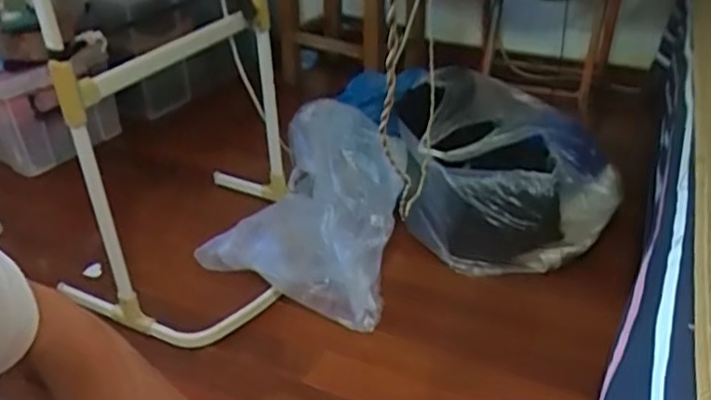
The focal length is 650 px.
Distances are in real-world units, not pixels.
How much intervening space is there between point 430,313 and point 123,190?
0.94m

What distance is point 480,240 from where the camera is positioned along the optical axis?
113.3cm

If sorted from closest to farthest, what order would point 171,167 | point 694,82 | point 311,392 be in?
point 694,82 < point 311,392 < point 171,167

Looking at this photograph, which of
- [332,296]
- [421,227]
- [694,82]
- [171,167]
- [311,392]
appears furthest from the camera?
[171,167]

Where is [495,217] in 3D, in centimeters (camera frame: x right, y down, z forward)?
(22.8, 2.8, 106.2)

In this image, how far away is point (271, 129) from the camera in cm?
134.1

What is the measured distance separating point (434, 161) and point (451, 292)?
254 millimetres

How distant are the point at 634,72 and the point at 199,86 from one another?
97.0cm

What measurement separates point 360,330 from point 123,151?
3.061ft

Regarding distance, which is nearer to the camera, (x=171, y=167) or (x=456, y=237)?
(x=456, y=237)

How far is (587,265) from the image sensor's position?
3.634 ft

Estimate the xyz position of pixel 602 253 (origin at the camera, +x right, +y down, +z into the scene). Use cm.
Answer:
(41.7, 9.0, 110.1)

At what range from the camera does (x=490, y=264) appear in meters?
1.17

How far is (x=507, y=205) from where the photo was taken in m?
1.04

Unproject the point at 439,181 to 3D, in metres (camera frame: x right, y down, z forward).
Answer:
(0.143, -0.031, 1.107)

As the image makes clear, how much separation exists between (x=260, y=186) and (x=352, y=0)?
1.855 ft

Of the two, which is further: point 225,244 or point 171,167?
point 171,167

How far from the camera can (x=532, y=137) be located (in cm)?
112.9

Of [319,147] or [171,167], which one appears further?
[171,167]

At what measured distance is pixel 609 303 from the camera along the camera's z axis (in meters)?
1.05

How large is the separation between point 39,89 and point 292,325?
30.61 inches

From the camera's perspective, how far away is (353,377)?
1013mm

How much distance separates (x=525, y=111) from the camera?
1159 mm
